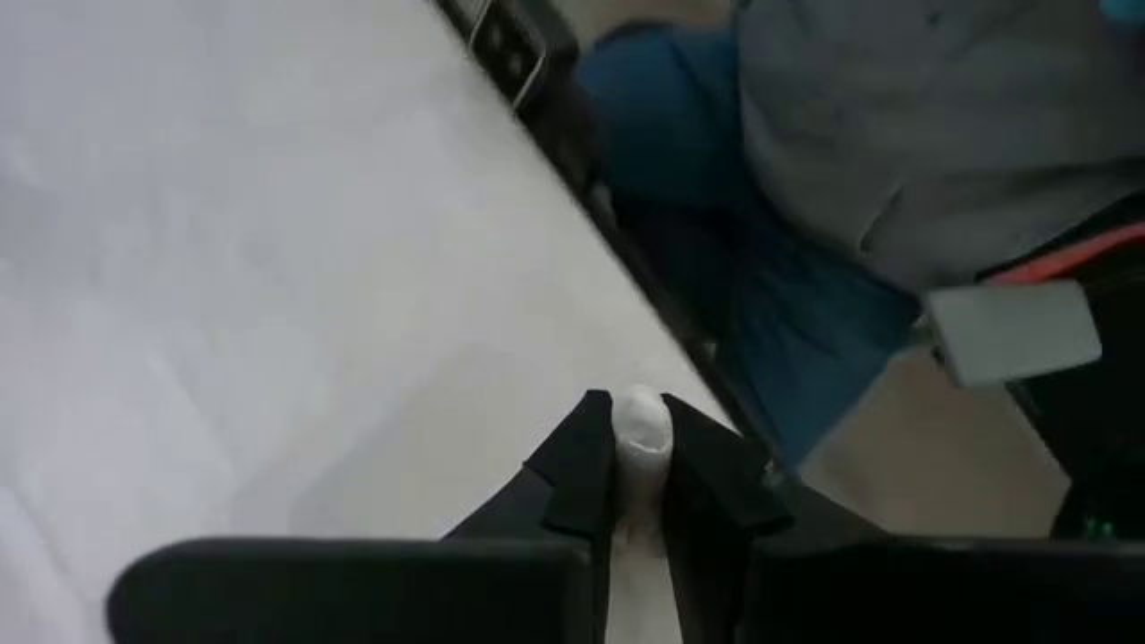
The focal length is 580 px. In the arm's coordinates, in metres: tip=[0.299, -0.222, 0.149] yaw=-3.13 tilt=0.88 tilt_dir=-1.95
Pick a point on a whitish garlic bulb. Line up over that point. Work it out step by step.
Whitish garlic bulb: at (639, 426)
Where the gripper would land: (452, 520)
Offset right in the image ≈ -0.008 m (as if seen from straight overhead; perspective puts the point's pixel right of the landing spot)
Offset up in the image ≈ -0.005 m (as if seen from straight overhead; perspective puts the point's pixel above the landing spot)
Image right, in the arm's axes = (cos(yaw), sin(yaw)) = (cos(-3.13), sin(-3.13)) = (-1.000, -0.012)
Image up, in the arm's axes = (-sin(yaw), cos(yaw)) = (0.012, -1.000)
Move = offset right * image right + offset up * image up = -0.008 * (-1.000, -0.012) + (-0.005) * (0.012, -1.000) = (0.008, 0.005) m
Goal = tip + move = (0.299, -0.222) + (0.008, 0.005) = (0.307, -0.217) m
Distance to move = sqrt(0.008^2 + 0.005^2) = 0.009 m
Lined up already (within 0.02 m)? 0.009 < 0.02, so yes
